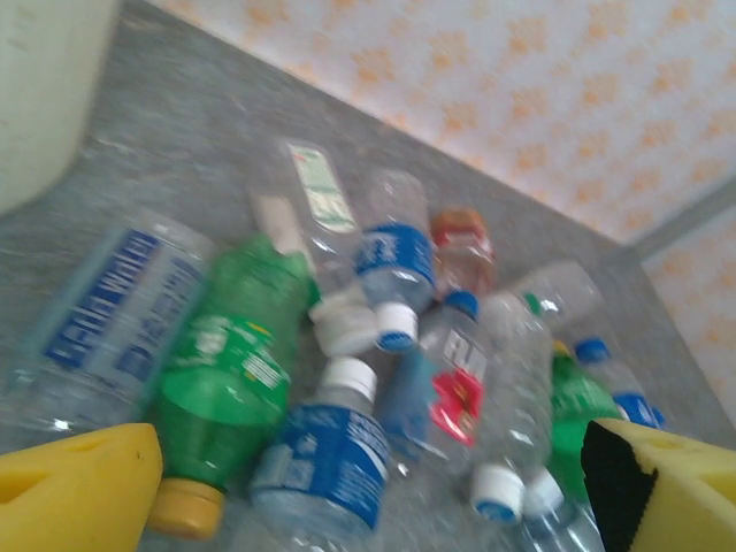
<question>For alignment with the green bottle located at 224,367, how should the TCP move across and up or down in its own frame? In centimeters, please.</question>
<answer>Left by 6.6 centimeters, then down by 5.5 centimeters</answer>
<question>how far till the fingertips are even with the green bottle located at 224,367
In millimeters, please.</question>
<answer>98 millimeters</answer>
